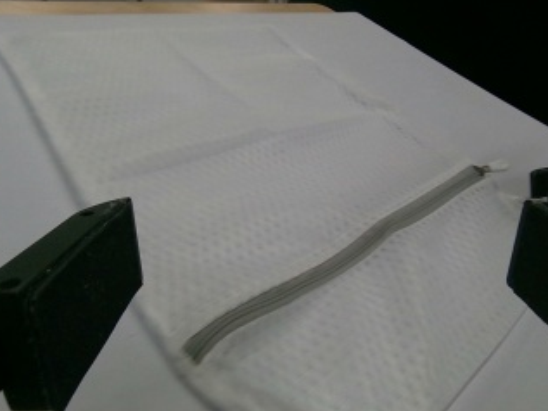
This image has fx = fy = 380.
Query: Could you tell me how far apart the spot at pixel x=346, y=152 and the bag @ x=265, y=187 really are?
Result: 0.089 m
Query: What's the depth to the bag @ x=265, y=187?
Result: 0.252 m
Query: How far does the spot at pixel x=289, y=344 lie from the point of view of this shot?
Result: 0.178 m
Query: Find the real distance, not the image one, between the spot at pixel x=343, y=246 and the spot at pixel x=161, y=161.
Result: 0.129 m
Query: Which is at less depth: the spot at pixel x=16, y=42 or the spot at pixel x=161, y=161?
Result: the spot at pixel x=161, y=161
